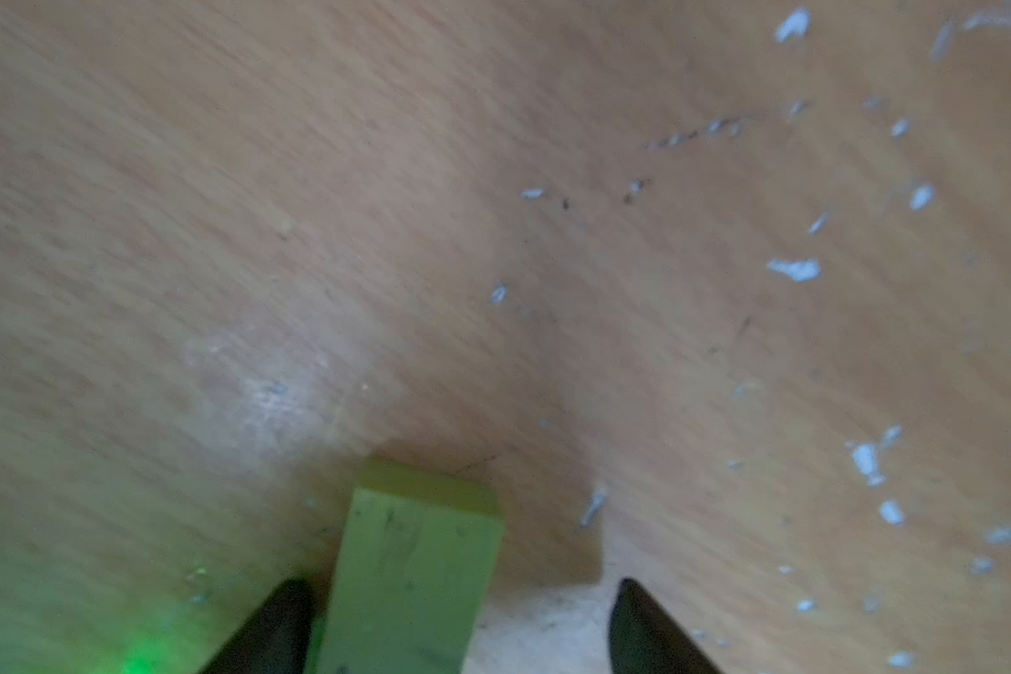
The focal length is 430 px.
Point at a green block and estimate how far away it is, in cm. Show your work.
Position in the image: (419, 546)
Edge pixels: (330, 595), (472, 631)
Size in pixels = √((472 − 330)² + (631 − 595)²) = 146 px
Actual size ≈ 2.7 cm
Depth = focal length × actual size / size in pixels = 430 × 2.7 / 146 = 8.0 cm
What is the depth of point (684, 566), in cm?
10.3
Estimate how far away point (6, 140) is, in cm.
7.7
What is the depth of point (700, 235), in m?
0.09
